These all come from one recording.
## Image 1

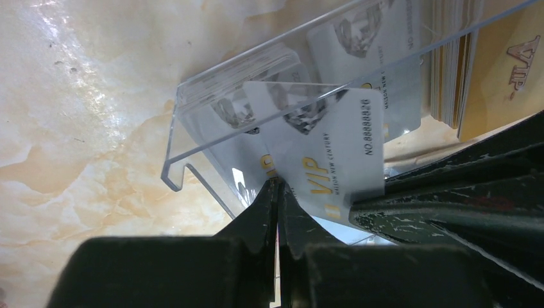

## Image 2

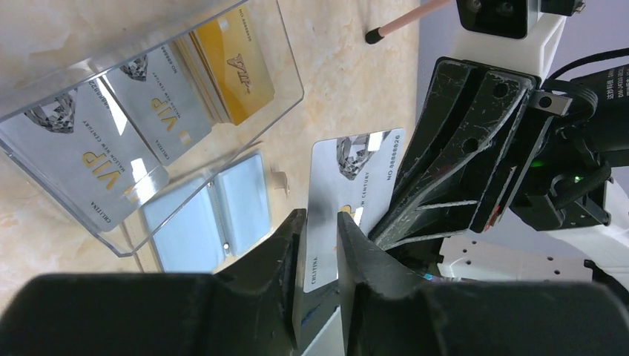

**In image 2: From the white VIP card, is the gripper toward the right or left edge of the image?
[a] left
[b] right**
[b] right

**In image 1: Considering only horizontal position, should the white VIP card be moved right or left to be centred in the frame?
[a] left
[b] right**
[a] left

